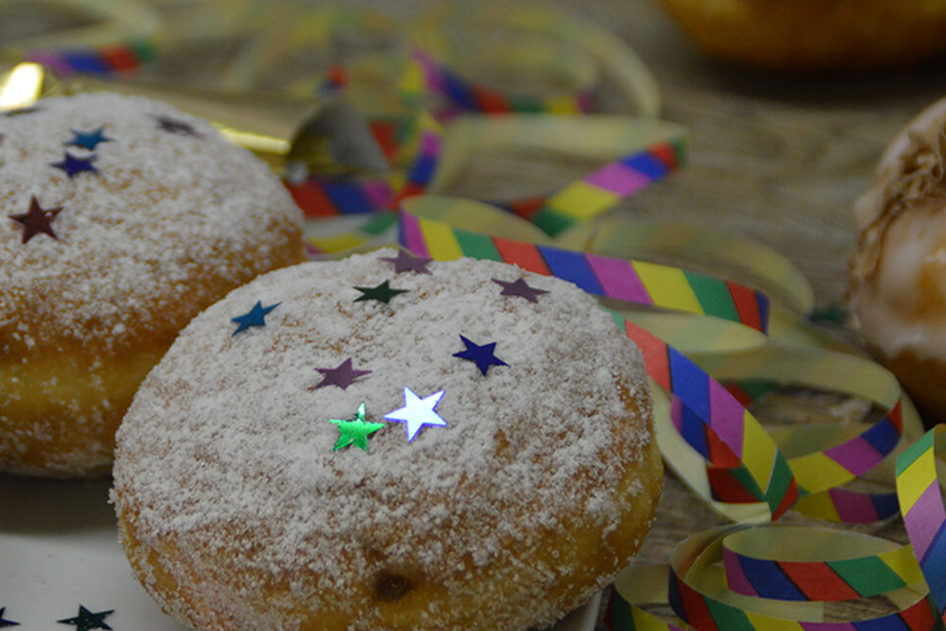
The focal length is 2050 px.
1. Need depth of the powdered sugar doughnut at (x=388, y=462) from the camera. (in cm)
31 cm.
